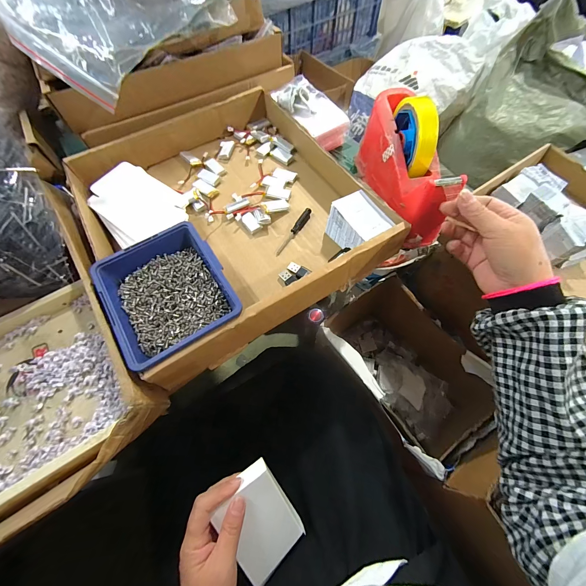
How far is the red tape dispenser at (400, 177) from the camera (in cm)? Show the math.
Opposite edges: (376, 97), (437, 237)
Real size across the view ≈ 20.1 cm
Size in the image = √((437 − 376)² + (237 − 97)²) = 153 px
Focal length ≈ 270 px
Distance from the camera = focal length × real size ÷ size in the image = 270 × 20.1 ÷ 153 = 35.5 cm
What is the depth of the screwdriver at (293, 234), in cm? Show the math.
Opposite edges: (311, 209), (276, 255)
Real size across the view ≈ 8.4 cm
Size in the image = √((311 − 276)² + (255 − 209)²) = 58 px
Distance from the camera = focal length × real size ÷ size in the image = 270 × 8.4 ÷ 58 = 39.1 cm
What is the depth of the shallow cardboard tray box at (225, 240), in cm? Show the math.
Opposite edges: (96, 259), (338, 164)
Real size across the view ≈ 37.3 cm
Size in the image = √((338 − 96)² + (259 − 164)²) = 260 px
Distance from the camera = focal length × real size ÷ size in the image = 270 × 37.3 ÷ 260 = 38.7 cm
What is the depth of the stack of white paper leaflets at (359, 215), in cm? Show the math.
Opposite edges: (326, 234), (377, 206)
Real size across the view ≈ 8.0 cm
Size in the image = √((377 − 326)² + (234 − 206)²) = 58 px
Distance from the camera = focal length × real size ÷ size in the image = 270 × 8.0 ÷ 58 = 37.2 cm
